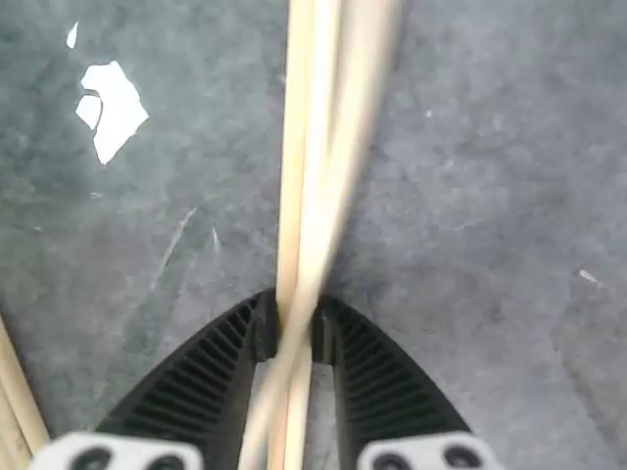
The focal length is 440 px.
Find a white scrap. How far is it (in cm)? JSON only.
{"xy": [113, 109], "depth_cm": 9.7}
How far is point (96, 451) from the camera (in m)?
0.07
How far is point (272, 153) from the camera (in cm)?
10.1
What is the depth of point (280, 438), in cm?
13.0
